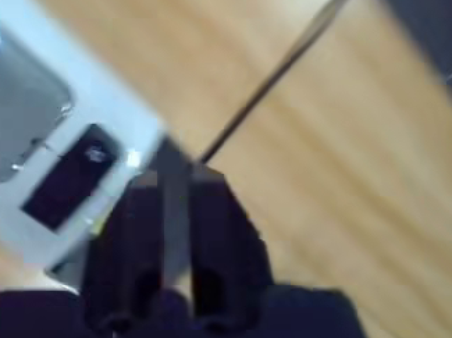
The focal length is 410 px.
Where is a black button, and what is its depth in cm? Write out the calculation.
Location: (84, 166)
Opposite edges: (40, 222), (109, 136)
Size in pixels = sqrt((109 - 40)**2 + (222 - 136)**2) = 110 px
Physical size ~ 4.6 cm
Depth = focal length * physical size / size in pixels = 410 * 4.6 / 110 = 17.1 cm
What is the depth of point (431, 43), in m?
1.388
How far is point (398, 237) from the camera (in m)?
0.505
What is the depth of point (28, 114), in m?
0.166
